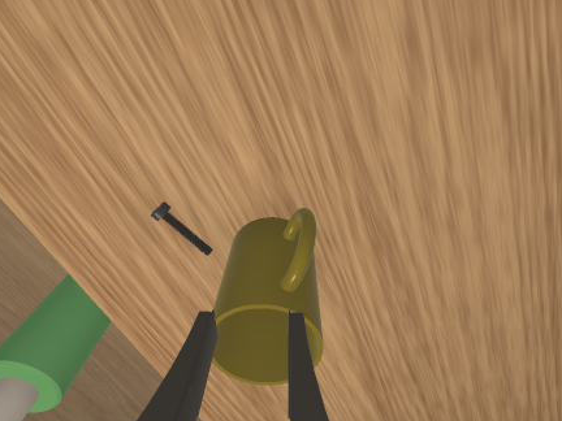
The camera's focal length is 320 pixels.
From where the picture was taken, point x=385, y=92 is about 8 inches away.
A straight line from the bolt located at x=180, y=228 to the mug located at x=263, y=285 would be 4 inches long.
In camera coordinates, the mug located at x=263, y=285 has a depth of 8 inches.
From the viewpoint of this photo, the bolt located at x=180, y=228 is 10 inches away.
The camera depth at point x=259, y=420 is 16 inches.
Depth-wise, of point x=338, y=251 and point x=73, y=77, the nearer is point x=73, y=77.
